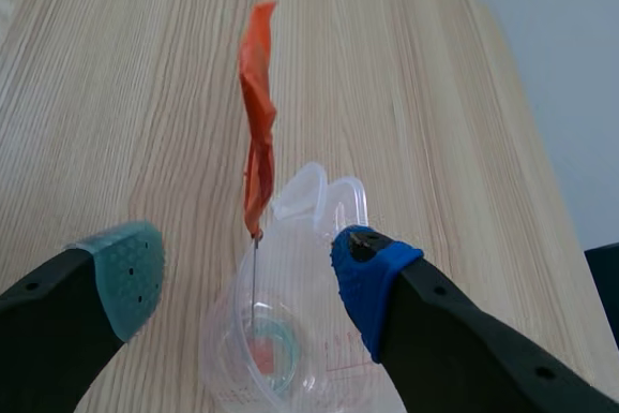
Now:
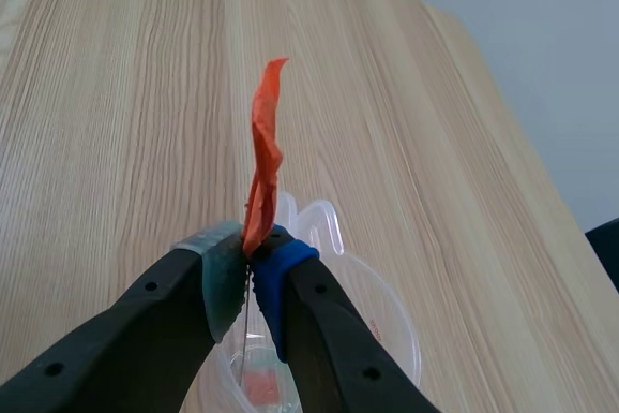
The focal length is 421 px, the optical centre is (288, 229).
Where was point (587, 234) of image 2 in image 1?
[586, 252]
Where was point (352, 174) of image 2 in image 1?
[373, 155]
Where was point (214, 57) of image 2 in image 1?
[250, 10]
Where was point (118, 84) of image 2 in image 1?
[148, 20]
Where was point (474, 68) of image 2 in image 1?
[505, 68]
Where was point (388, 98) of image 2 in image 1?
[417, 84]
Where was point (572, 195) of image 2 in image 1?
[570, 213]
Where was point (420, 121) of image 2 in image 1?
[445, 113]
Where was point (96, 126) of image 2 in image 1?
[121, 61]
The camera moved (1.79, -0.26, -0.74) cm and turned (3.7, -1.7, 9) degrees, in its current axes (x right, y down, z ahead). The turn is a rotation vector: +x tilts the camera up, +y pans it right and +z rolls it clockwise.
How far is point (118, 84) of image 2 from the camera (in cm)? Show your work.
Same point in image 1: (148, 20)
Lens distortion: small
With the camera's turn undone = (148, 20) rotated by (-3.7, 1.7, -9) degrees = (138, 77)
Disparity in x = 138 - 118 = 20 px
Pixels from centre = 138 - 288 = -150 px
Depth = (focal length * move right - pixels from centre * move ahead) / disparity = (421 * 1.79 - (-150) * (-0.74)) / 20 = (753.59 - 111) / 20 = 642.59 / 20 = 32.1 cm
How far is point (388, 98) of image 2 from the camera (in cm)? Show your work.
Same point in image 1: (417, 84)
Lens distortion: small
With the camera's turn undone = (417, 84) rotated by (-3.7, 1.7, -9) degrees = (406, 94)
Disparity in x = 406 - 388 = 18 px
Pixels from centre = 406 - 288 = 118 px
Depth = (focal length * move right - pixels from centre * move ahead) / disparity = (421 * 1.79 - 118 * (-0.74)) / 18 = (753.59 - (-87.32)) / 18 = 840.91 / 18 = 46.7 cm
